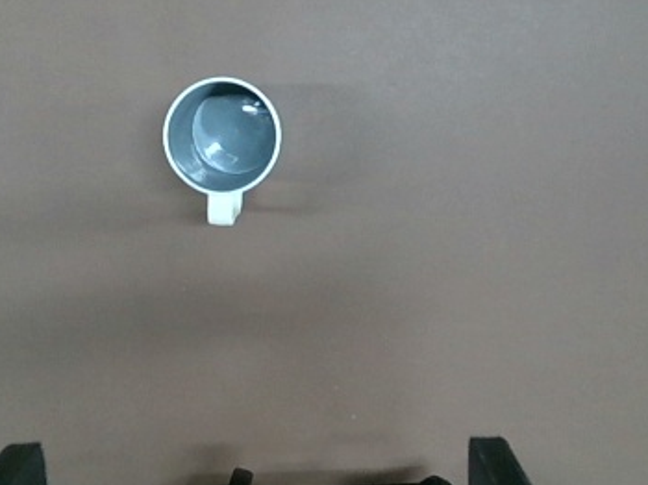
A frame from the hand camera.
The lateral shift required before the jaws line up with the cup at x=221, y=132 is 5.5 cm to the left.
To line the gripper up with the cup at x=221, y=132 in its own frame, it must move 5.9 cm up.
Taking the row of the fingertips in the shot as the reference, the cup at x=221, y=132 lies above it.
